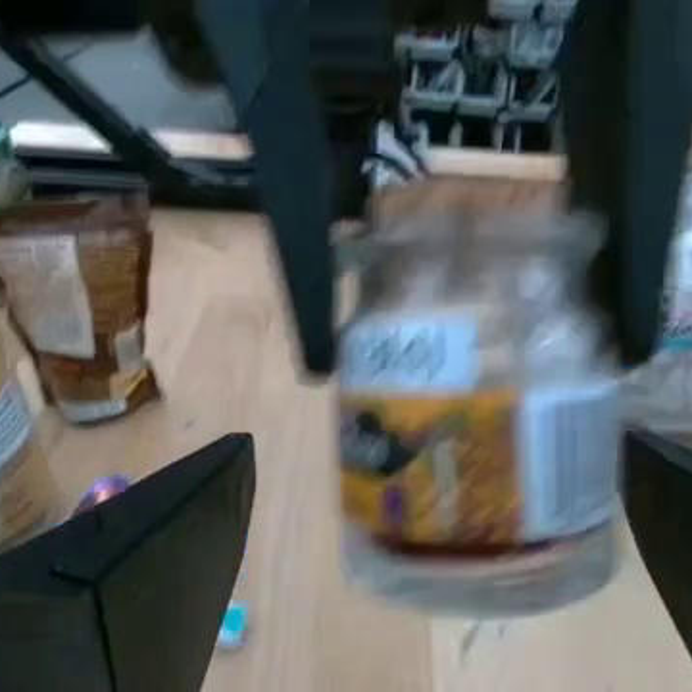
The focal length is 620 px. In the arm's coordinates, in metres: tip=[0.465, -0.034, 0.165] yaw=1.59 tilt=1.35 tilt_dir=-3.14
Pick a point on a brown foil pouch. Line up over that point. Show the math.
Brown foil pouch: at (66, 248)
Spot straight below the gripper: (434, 454)
Gap right in the picture ≈ -0.146 m
Gap up in the picture ≈ 0.175 m
Picture right, in the arm's axes = (cos(yaw), sin(yaw)) = (cos(1.59), sin(1.59)) = (-0.019, 1.000)
Picture up, in the arm's axes = (-sin(yaw), cos(yaw)) = (-1.000, -0.019)
Move = gap right * picture right + gap up * picture up = -0.146 * (-0.019, 1.000) + 0.175 * (-1.000, -0.019) = (-0.172, -0.149) m
Target = tip + move = (0.465, -0.034) + (-0.172, -0.149) = (0.293, -0.183) m
Length of the move = sqrt((-0.172)^2 + (-0.149)^2) = 0.228 m
Lined up before moving (within 0.02 m)? 0.228 >= 0.02, so no
